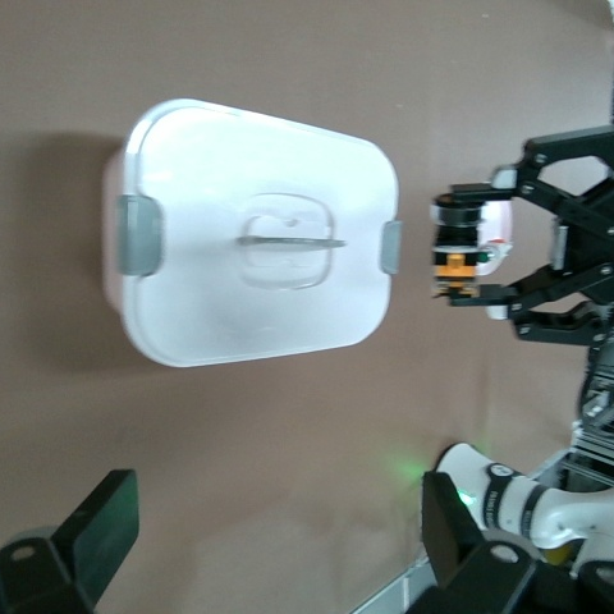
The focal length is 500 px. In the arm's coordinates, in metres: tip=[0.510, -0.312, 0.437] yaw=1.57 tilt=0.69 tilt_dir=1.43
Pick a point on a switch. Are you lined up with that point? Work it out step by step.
Switch: pixel (456, 250)
Going straight down, the gripper lands at: (25, 318)
Offset right in the image ≈ 0.216 m
Offset up in the image ≈ 0.069 m
Image right, in the arm's axes = (cos(yaw), sin(yaw)) = (cos(1.57), sin(1.57)) = (0.001, 1.000)
Image up, in the arm's axes = (-sin(yaw), cos(yaw)) = (-1.000, 0.001)
Move = offset right × image right + offset up × image up = 0.216 × (0.001, 1.000) + 0.069 × (-1.000, 0.001) = (-0.069, 0.216) m
Goal = tip + move = (0.510, -0.312) + (-0.069, 0.216) = (0.441, -0.096) m
Length of the move = √((-0.069)² + 0.216²) = 0.227 m
Lined up (within 0.02 m)? 0.227 ≥ 0.02, so no
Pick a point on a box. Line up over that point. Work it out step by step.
Box: pixel (257, 307)
Going straight down, the gripper lands at: (25, 318)
Offset right in the image ≈ 0.183 m
Offset up in the image ≈ 0.007 m
Image right, in the arm's axes = (cos(yaw), sin(yaw)) = (cos(1.57), sin(1.57)) = (0.001, 1.000)
Image up, in the arm's axes = (-sin(yaw), cos(yaw)) = (-1.000, 0.001)
Move = offset right × image right + offset up × image up = 0.183 × (0.001, 1.000) + 0.007 × (-1.000, 0.001) = (-0.007, 0.183) m
Goal = tip + move = (0.510, -0.312) + (-0.007, 0.183) = (0.503, -0.129) m
Length of the move = √((-0.007)² + 0.183²) = 0.183 m
Lined up before the move (within 0.02 m)? 0.183 ≥ 0.02, so no
